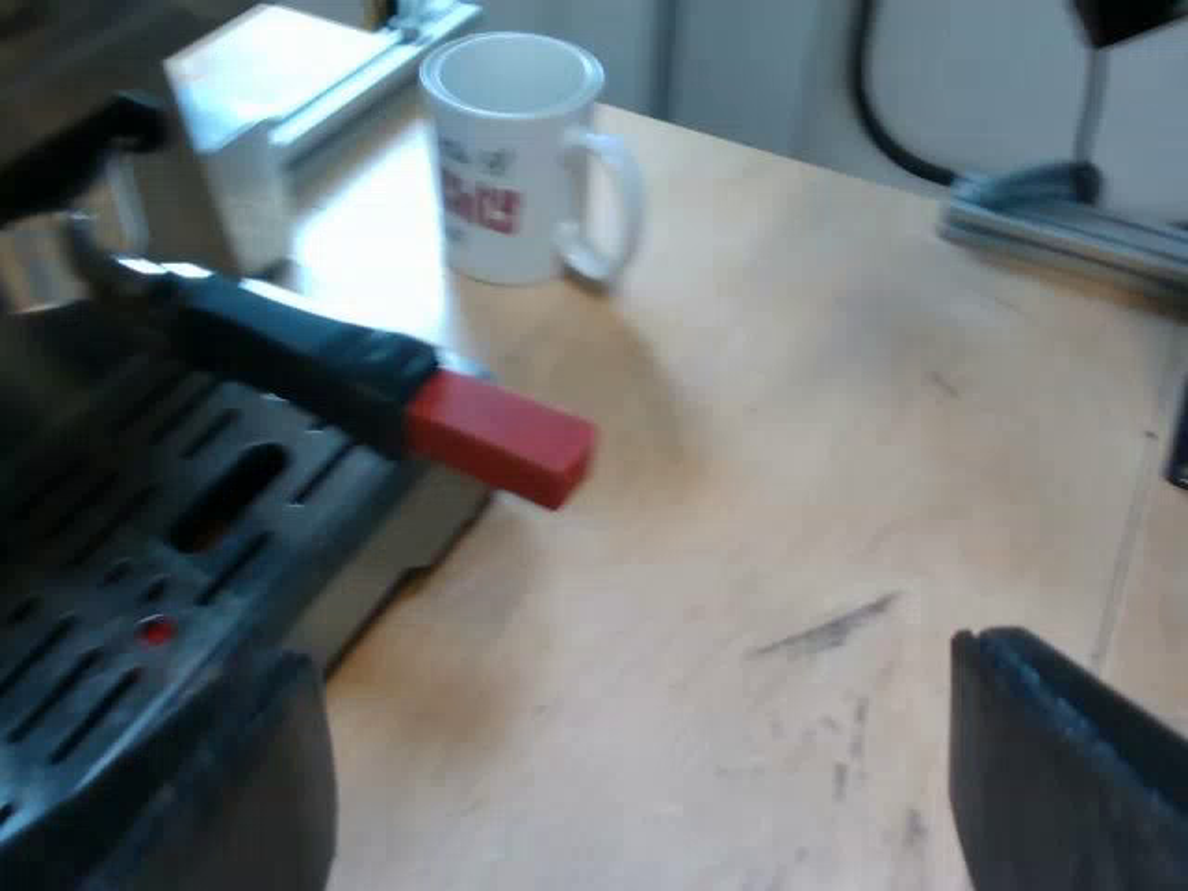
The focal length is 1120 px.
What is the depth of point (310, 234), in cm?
59.8
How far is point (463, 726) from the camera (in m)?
0.40
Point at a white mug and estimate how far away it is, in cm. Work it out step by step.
Position in the image: (509, 97)
Edge pixels: (438, 174), (624, 147)
Apparent span = √((624 − 438)² + (174 − 147)²) = 188 px
Actual span ≈ 9.2 cm
Depth = focal length × actual span / apparent span = 1120 × 9.2 / 188 = 54.8 cm
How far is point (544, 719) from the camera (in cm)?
40.1
